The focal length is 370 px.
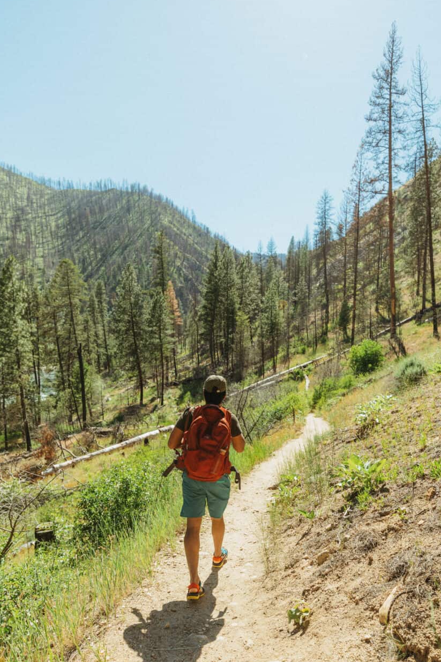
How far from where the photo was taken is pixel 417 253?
34.3 meters

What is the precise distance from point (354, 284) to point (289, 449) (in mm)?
25490

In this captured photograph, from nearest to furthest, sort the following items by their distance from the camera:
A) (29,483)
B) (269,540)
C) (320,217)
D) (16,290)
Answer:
(269,540), (29,483), (16,290), (320,217)

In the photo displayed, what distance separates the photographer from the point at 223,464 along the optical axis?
12.5ft

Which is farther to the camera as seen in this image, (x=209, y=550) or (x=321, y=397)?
(x=321, y=397)

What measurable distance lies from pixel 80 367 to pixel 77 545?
28.0 m

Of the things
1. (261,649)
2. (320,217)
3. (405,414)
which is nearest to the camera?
(261,649)

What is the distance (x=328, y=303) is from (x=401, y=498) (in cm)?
4247

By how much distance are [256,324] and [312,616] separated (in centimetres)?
4595

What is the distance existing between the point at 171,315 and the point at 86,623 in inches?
1759

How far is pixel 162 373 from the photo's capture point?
40765 mm

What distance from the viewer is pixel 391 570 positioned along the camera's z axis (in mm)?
2790

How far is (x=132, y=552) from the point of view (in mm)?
4423

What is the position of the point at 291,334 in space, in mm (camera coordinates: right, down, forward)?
(10168, 453, 52457)

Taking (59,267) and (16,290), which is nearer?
(16,290)

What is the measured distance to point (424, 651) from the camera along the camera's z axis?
200 centimetres

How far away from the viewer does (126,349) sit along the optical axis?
140 feet

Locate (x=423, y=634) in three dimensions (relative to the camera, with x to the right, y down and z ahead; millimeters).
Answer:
(1154, 1723, 2069)

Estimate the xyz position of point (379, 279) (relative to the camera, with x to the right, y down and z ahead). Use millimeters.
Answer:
(17655, -5718, 40212)

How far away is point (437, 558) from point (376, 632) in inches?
25.0

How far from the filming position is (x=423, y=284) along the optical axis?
30617 mm

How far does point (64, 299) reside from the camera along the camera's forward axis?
37053 millimetres

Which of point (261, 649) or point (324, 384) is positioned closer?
point (261, 649)
